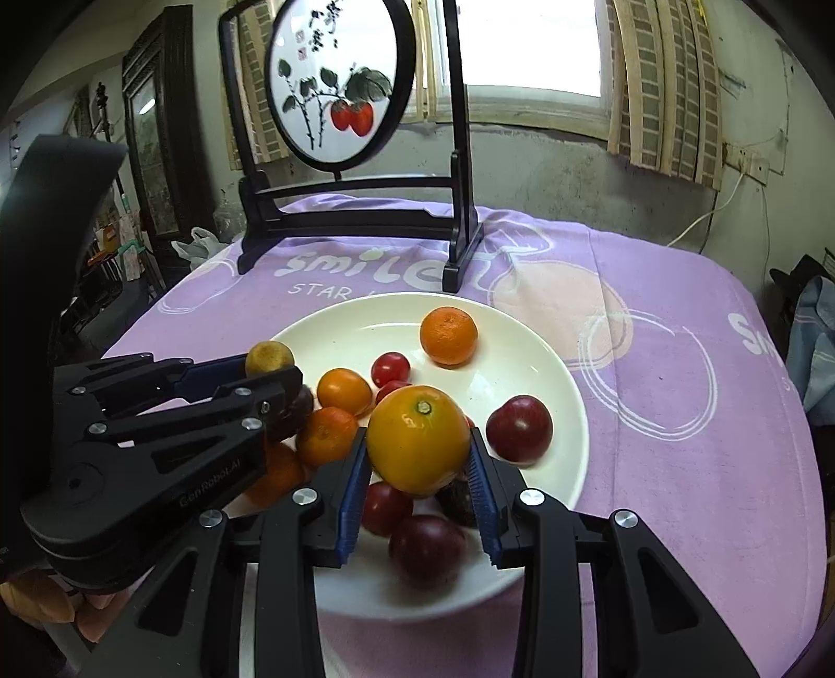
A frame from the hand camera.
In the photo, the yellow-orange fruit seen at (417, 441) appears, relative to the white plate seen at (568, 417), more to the left.
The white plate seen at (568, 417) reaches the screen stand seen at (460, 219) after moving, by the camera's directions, 0.050 m left, 0.194 m up and 0.151 m forward.
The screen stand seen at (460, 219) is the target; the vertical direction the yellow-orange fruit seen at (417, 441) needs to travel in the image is up.
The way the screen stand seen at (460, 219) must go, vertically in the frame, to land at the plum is down.
